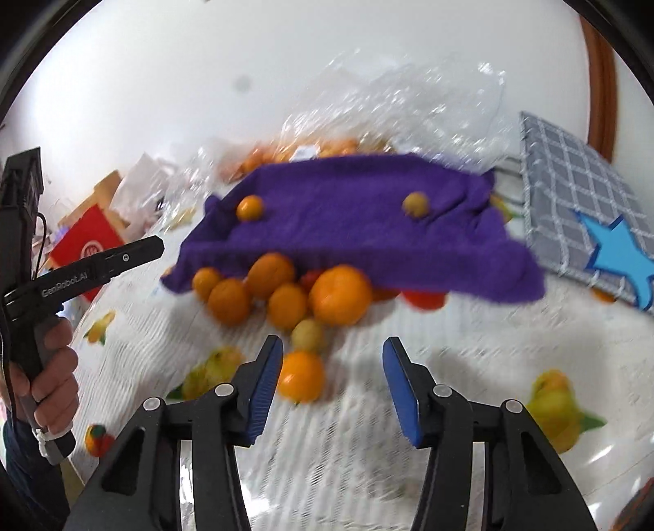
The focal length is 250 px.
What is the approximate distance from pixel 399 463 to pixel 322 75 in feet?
1.71

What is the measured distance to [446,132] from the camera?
29.3cm

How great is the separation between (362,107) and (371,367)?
0.43 meters

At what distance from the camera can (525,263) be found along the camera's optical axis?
0.15 m

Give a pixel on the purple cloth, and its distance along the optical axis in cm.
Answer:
[359,221], 26.7 cm

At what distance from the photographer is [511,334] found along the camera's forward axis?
14.8 centimetres

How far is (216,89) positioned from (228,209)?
1.338 ft

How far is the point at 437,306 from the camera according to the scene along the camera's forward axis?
0.18 meters

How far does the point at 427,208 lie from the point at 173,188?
1.446 feet

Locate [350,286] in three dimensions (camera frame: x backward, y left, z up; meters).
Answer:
(-0.168, -0.013, -0.005)

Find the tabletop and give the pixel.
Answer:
(367, 409)

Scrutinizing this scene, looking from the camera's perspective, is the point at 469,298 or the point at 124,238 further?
the point at 124,238

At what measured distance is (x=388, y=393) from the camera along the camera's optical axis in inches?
5.67

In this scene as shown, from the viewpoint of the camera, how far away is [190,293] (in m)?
0.25

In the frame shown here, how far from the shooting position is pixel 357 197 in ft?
1.01

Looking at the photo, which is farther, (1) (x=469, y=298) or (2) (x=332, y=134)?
(2) (x=332, y=134)

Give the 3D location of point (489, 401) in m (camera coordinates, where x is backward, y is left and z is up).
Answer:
(-0.122, -0.099, -0.077)

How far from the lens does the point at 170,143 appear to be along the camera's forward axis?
565 millimetres

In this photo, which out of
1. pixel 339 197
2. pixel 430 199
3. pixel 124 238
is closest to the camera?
pixel 430 199
